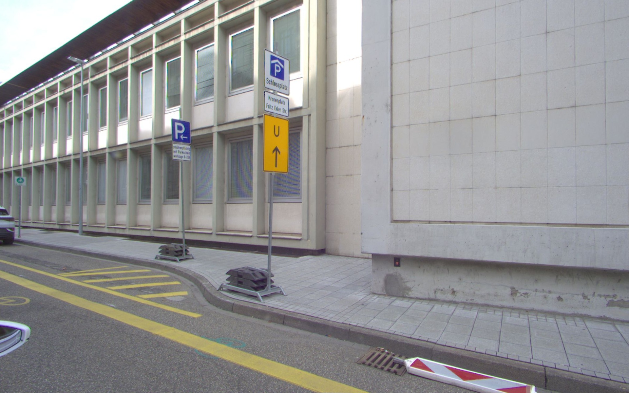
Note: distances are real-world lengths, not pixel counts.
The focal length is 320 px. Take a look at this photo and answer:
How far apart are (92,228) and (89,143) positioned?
15.0 ft

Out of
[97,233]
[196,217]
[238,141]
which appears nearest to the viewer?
[238,141]

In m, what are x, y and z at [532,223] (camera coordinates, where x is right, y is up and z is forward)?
(2.99, -0.28, 4.43)

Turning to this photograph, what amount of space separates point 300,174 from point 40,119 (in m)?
21.4

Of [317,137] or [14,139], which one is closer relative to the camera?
[317,137]

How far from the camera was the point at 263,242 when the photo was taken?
400 inches

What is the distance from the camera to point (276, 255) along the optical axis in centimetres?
958

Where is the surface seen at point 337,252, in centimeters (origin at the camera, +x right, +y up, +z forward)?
(66, -138, 930)

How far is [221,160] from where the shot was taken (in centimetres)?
1158

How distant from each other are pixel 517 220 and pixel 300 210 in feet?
20.5

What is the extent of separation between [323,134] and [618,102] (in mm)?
6516

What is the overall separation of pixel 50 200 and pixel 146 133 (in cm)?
1078

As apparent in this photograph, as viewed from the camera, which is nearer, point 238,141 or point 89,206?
point 238,141

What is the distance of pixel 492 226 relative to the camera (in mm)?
4612

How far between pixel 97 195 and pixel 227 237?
10.4m

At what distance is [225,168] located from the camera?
11679mm

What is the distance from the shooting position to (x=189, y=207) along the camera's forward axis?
499 inches

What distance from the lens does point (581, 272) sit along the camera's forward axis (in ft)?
13.9

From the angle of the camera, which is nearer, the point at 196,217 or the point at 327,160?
the point at 327,160

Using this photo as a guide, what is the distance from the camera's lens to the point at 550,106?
4326mm

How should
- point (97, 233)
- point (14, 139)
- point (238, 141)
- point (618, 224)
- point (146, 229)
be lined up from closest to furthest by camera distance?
point (618, 224)
point (238, 141)
point (146, 229)
point (97, 233)
point (14, 139)

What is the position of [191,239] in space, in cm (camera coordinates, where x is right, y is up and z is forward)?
(-464, -133, 1212)

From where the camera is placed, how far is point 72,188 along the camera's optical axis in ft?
62.9
